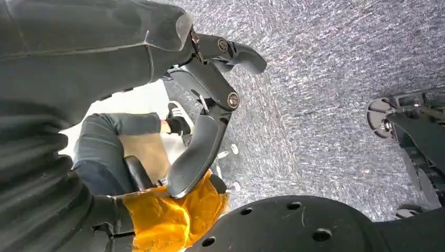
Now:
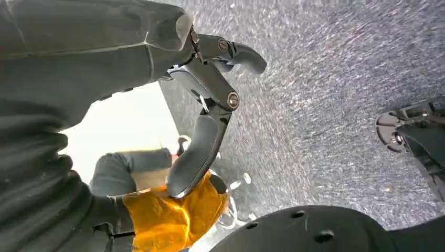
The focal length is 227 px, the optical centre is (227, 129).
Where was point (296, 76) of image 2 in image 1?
[295, 51]
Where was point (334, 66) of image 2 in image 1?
[335, 45]
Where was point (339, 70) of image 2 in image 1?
[340, 50]
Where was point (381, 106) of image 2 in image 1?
[375, 91]
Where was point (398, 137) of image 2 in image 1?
[387, 124]
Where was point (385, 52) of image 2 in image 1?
[389, 36]
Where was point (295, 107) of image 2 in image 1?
[290, 84]
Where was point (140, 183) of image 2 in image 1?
[128, 147]
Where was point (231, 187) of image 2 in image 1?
[219, 157]
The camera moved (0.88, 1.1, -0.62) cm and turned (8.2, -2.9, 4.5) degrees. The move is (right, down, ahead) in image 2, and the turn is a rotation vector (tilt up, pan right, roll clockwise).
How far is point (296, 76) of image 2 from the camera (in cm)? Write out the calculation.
In image 1: (295, 51)
Lens distortion: small
Corrected for the turn = (295, 51) rotated by (-8.2, 2.9, -4.5) degrees = (300, 80)
Disparity in x = 300 - 296 = 4 px, too small to triangulate
Estimated depth ~ 61.0 cm
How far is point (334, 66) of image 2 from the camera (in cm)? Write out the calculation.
In image 1: (335, 45)
Lens distortion: small
Corrected for the turn = (335, 45) rotated by (-8.2, 2.9, -4.5) degrees = (339, 70)
Disparity in x = 339 - 334 = 5 px, too small to triangulate
Estimated depth ~ 52.9 cm
